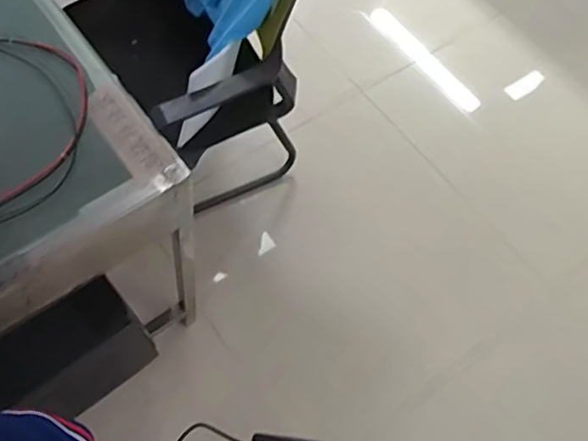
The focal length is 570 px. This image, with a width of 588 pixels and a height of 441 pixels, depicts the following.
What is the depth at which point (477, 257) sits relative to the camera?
187.7 centimetres

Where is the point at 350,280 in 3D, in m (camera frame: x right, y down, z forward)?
(0.176, 0.196, 1.939)

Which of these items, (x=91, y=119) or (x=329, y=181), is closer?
(x=91, y=119)

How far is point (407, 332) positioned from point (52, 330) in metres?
1.30

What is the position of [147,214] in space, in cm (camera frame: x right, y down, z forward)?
(-21.1, -0.9, 80.4)

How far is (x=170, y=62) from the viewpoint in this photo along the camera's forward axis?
1.28 meters

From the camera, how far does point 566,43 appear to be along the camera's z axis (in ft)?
7.68

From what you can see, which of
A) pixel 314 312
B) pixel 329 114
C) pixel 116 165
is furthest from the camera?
pixel 314 312

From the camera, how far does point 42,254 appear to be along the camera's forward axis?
719mm

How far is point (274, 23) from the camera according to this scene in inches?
40.50

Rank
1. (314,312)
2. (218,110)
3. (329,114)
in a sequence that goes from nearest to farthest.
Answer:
(218,110), (329,114), (314,312)

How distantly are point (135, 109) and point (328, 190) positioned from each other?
1.10 meters

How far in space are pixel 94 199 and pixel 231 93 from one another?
0.39 m

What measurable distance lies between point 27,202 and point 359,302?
1.37m

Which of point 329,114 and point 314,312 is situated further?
point 314,312

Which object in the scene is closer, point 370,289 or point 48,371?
point 48,371

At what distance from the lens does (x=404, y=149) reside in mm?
1820

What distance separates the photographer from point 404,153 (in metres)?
1.82

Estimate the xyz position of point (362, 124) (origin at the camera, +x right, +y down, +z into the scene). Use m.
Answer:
(0.199, -0.292, 1.788)

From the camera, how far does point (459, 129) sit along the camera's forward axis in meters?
2.20

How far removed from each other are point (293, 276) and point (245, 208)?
427 millimetres

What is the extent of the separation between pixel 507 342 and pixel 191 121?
1241 millimetres

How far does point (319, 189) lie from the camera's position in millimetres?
1873
